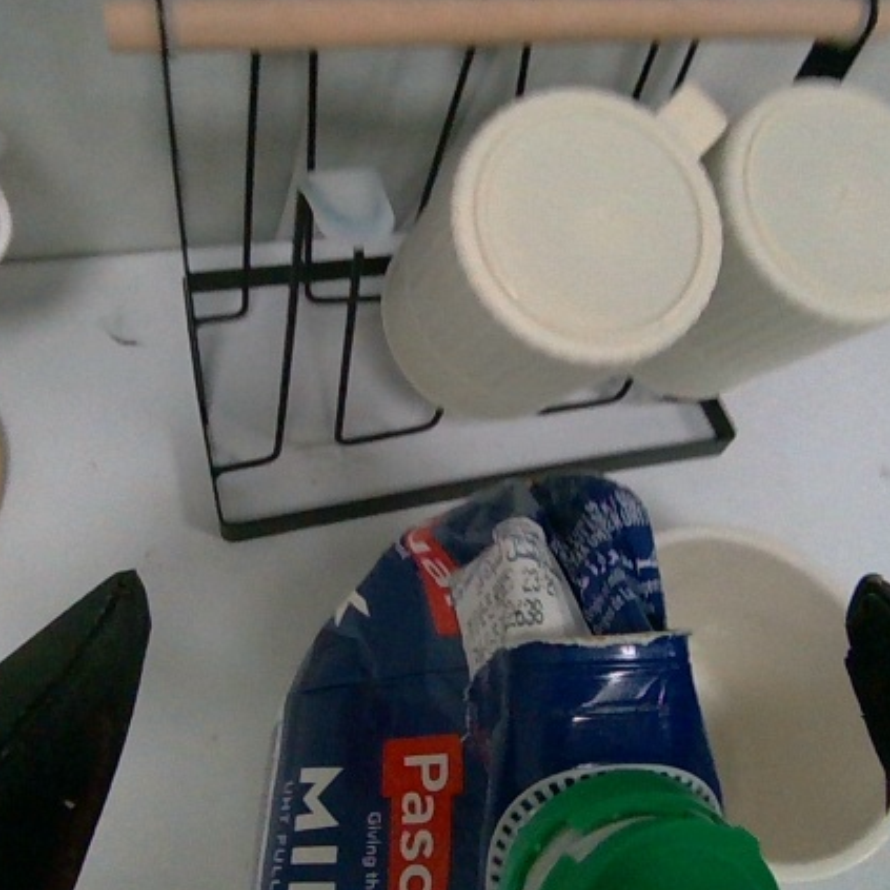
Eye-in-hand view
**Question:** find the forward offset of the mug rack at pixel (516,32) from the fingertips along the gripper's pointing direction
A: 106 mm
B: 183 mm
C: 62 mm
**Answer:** B: 183 mm

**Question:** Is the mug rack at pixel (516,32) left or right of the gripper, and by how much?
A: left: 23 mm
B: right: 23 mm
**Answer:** B: right: 23 mm

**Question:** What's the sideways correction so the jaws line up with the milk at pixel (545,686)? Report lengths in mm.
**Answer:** right: 7 mm

